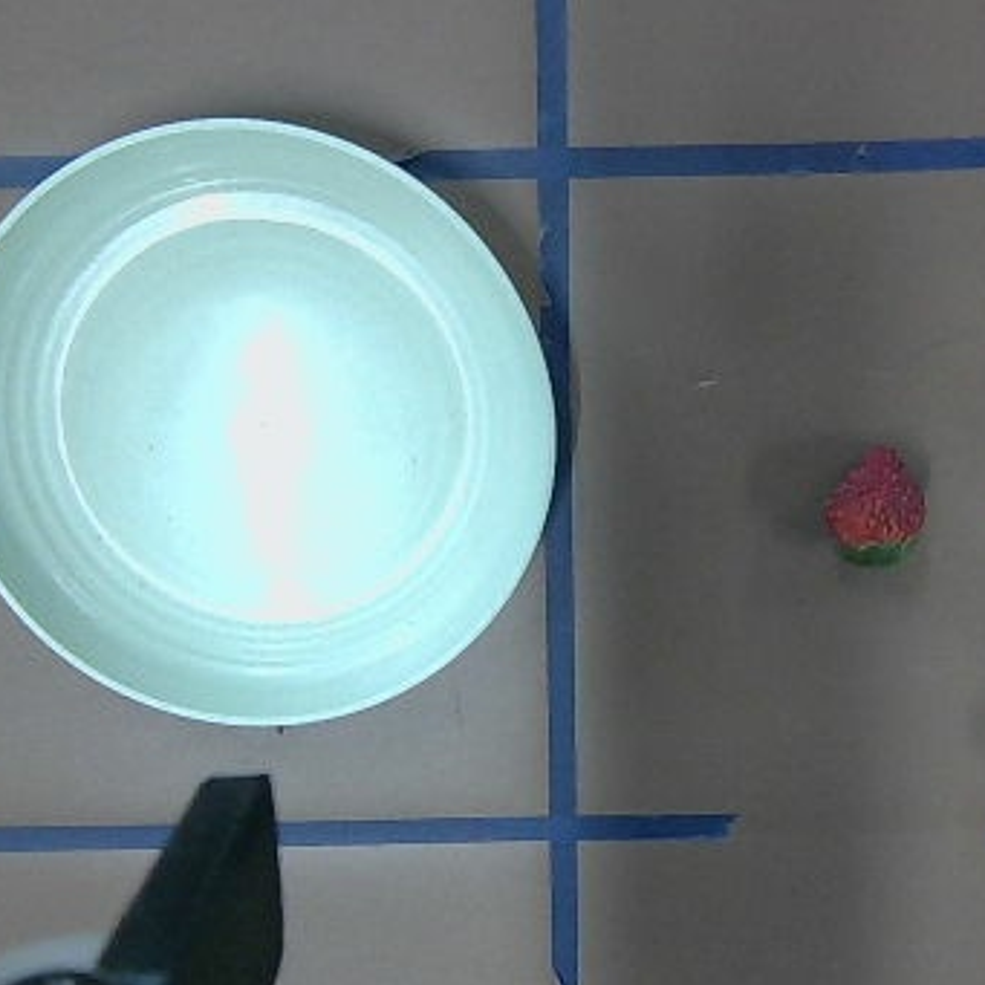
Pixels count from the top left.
**Would the mint-green plate at (x=249, y=408) fit inside a box that only just holds the strawberry at (x=879, y=504)?**
No.

**The mint-green plate at (x=249, y=408) is smaller than the strawberry at (x=879, y=504) in real life: true or false?**
False.

**Should the operator aim the camera further left or right to frame the mint-green plate at (x=249, y=408) in the middle?**
Left.

